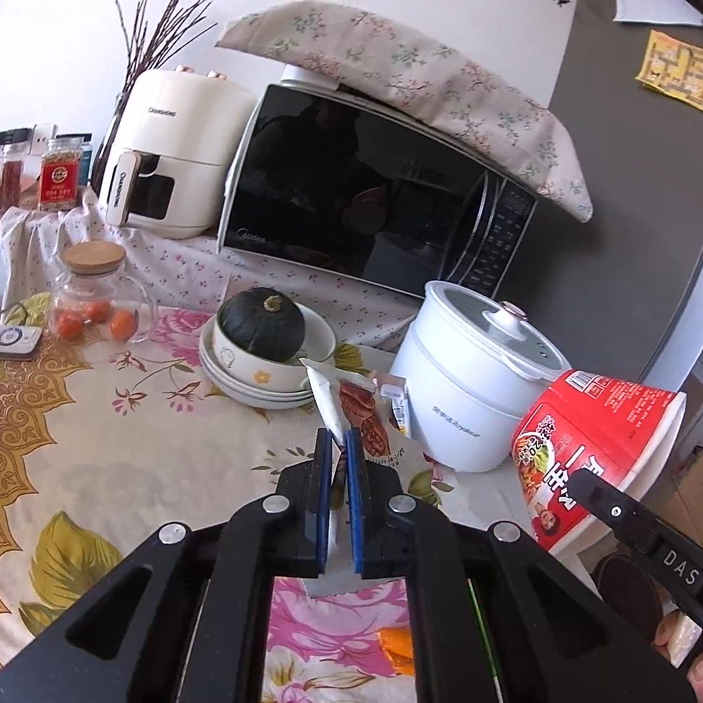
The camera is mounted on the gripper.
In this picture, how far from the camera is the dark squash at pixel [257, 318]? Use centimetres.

It's roughly 35.9 cm from the lens.

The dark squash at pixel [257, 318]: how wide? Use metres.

It's about 0.104 m across.

